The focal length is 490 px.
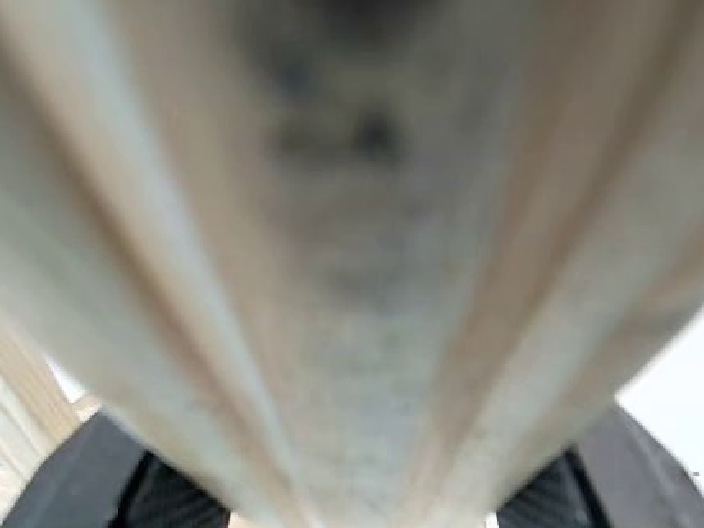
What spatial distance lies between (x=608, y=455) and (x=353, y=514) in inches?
1.42

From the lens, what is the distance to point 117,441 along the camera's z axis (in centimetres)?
6.3

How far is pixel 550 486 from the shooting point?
6.3 cm

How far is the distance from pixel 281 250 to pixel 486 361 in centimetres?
2.6

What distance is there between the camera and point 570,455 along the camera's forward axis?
0.203 ft

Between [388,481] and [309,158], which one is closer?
[309,158]

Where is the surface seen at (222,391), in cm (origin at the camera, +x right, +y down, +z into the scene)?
(-1.6, 1.5, 6.0)

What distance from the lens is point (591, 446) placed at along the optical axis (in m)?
0.062

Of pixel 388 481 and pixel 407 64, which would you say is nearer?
pixel 407 64

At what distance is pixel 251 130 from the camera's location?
0.142 feet

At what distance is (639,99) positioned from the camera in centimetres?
4.3

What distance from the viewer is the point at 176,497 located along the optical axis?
0.215ft

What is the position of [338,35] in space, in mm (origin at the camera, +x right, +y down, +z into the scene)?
(-1, -18, 40)

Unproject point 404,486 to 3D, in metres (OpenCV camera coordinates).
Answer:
(0.007, 0.031, 0.068)

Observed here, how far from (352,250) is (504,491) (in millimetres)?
45

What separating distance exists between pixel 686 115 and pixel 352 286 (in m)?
0.033

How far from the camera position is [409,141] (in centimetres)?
4.4

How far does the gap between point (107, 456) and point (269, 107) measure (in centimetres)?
4.7

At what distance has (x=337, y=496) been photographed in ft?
0.232
